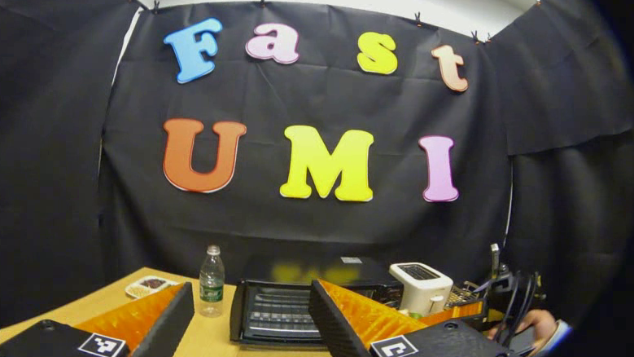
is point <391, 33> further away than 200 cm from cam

no

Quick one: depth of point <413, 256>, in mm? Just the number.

886

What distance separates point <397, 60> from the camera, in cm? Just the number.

99.6

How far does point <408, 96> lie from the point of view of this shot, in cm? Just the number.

97.7

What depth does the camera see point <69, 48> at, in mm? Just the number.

449

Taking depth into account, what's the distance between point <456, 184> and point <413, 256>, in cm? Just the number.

35.2

